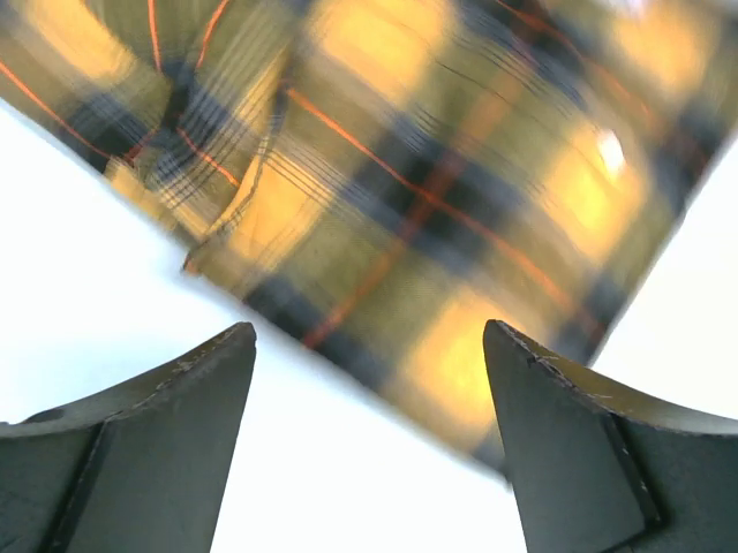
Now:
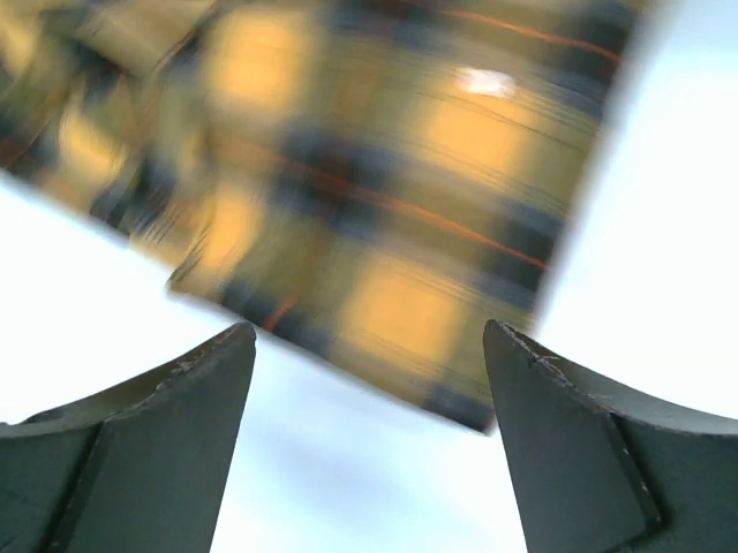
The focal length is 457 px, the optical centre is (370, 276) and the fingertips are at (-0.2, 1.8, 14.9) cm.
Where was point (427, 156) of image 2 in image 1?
[536, 199]
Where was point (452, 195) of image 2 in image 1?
[549, 247]
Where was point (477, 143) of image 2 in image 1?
[584, 203]
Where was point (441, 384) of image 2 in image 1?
[491, 432]
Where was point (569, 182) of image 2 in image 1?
[642, 262]
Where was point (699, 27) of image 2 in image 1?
out of view
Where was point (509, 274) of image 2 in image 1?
[579, 339]
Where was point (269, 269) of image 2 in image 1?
[319, 274]
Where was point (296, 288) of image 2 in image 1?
[350, 305]
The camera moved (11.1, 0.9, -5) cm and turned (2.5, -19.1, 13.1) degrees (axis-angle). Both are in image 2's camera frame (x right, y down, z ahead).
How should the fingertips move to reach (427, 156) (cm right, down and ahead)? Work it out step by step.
Same point in image 1: (536, 199)
Lens distortion: small
Corrected for the turn = (536, 199) rotated by (-2.5, 19.1, -13.1) degrees = (710, 144)
Parallax in x = 710 - 427 = 283 px
Pixels from centre = 710 - 370 = 340 px
Depth = (focal length * move right - pixels from centre * move ahead) / parallax = (457 * 11.1 - 340 * (-5)) / 283 = (5072.7 - (-1700)) / 283 = 6772.7 / 283 = 23.9 cm
Right of the camera = (x - centre x) * depth / focal length = (427 - 370) * 23.9 / 457 = 3.0 cm
Down from the camera = (y - centre y) * depth / focal length = (156 - 276) * 23.9 / 457 = -6.3 cm
Offset = (right, down, depth) - fingertips = (3.0, -6.3, 23.9) - (-0.2, 1.8, 14.9) = (3.2, -8.1, 9.0) cm
Between the fingers? no
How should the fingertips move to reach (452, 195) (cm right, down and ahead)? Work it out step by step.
Same point in image 1: (549, 247)
Lens distortion: small
Corrected for the turn = (549, 247) rotated by (-2.5, 19.1, -13.1) degrees = (745, 195)
Parallax in x = 745 - 452 = 293 px
Pixels from centre = 745 - 370 = 375 px
Depth = (focal length * move right - pixels from centre * move ahead) / parallax = (457 * 11.1 - 375 * (-5)) / 293 = (5072.7 - (-1875)) / 293 = 6947.7 / 293 = 23.7 cm
Right of the camera = (x - centre x) * depth / focal length = (452 - 370) * 23.7 / 457 = 4.3 cm
Down from the camera = (y - centre y) * depth / focal length = (195 - 276) * 23.7 / 457 = -4.2 cm
Offset = (right, down, depth) - fingertips = (4.3, -4.2, 23.7) - (-0.2, 1.8, 14.9) = (4.5, -6.0, 8.8) cm
Between the fingers? no
